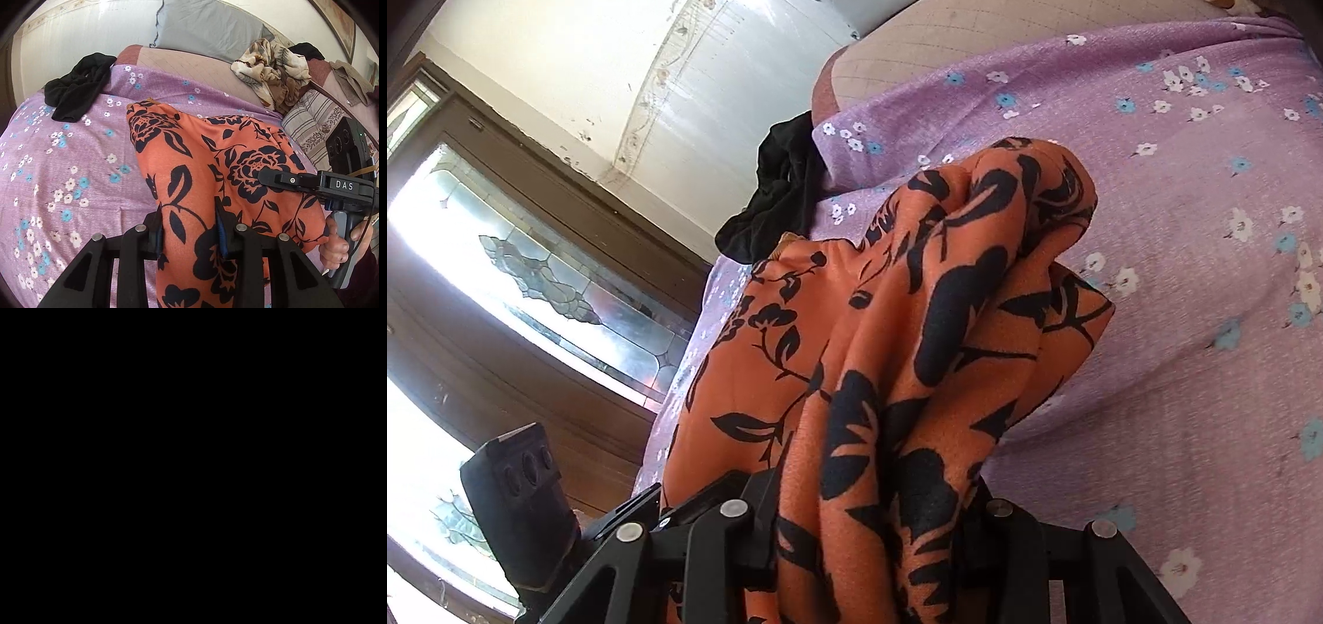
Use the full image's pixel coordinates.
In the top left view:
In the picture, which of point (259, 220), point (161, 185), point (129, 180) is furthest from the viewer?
point (129, 180)

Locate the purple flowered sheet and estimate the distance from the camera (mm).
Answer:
(71, 166), 227 mm

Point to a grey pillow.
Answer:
(208, 26)

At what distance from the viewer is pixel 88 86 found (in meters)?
0.356

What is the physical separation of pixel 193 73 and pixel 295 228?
56.3 cm

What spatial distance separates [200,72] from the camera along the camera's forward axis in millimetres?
492

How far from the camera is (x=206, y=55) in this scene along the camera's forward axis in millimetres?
538

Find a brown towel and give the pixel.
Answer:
(350,80)

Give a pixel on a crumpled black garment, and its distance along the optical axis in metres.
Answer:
[78,85], 0.329 metres

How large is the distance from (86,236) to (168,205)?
0.575 feet

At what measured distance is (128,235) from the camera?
0.068 metres

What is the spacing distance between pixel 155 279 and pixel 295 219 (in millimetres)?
188

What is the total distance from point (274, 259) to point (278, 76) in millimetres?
839

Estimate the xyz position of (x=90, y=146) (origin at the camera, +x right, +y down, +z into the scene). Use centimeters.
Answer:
(-22.6, -3.7, 27.8)

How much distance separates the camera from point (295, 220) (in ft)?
0.386

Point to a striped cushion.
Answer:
[315,125]

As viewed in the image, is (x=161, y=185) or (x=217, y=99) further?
(x=217, y=99)

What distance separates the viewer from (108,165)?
0.258 metres

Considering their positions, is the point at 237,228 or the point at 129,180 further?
the point at 129,180

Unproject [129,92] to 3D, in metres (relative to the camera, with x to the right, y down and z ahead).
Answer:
(-0.216, -0.257, 0.455)

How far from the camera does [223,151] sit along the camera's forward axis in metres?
0.187

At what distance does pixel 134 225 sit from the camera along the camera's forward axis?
0.643 ft
